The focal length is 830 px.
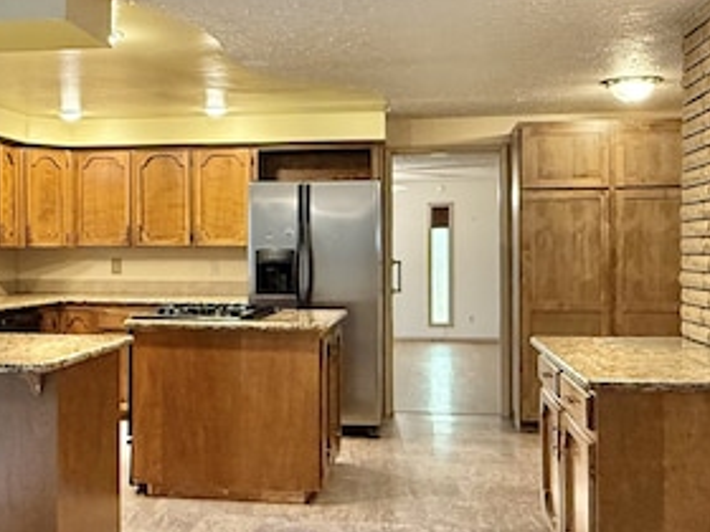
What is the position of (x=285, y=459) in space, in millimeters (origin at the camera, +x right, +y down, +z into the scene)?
(-362, 978, 4191)

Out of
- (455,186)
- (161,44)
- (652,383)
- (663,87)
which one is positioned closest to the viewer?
(652,383)

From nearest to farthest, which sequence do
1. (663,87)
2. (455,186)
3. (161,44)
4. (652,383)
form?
(652,383)
(161,44)
(663,87)
(455,186)

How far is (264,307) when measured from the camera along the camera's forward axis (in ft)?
17.6

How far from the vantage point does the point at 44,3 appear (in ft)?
8.91

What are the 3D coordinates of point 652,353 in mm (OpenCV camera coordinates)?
(1137, 335, 3304)

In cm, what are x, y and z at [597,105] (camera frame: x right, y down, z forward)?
(163, -110, 576)

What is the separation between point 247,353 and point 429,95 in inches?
86.2

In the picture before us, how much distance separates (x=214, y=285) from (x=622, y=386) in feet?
13.8

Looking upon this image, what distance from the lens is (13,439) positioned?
2.93 meters

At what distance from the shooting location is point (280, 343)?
4162 mm

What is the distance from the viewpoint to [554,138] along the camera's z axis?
583 cm

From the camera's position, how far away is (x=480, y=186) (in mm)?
10266

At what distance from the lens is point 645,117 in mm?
5882

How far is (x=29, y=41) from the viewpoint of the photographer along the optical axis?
9.87 feet

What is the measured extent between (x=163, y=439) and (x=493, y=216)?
6840mm

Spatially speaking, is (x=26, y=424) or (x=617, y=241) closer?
(x=26, y=424)

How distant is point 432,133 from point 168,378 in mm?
3013

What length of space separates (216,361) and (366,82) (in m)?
1.92

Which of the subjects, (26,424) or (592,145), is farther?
(592,145)

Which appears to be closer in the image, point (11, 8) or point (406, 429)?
point (11, 8)

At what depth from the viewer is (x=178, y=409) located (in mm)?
4200

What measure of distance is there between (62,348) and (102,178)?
3426 millimetres
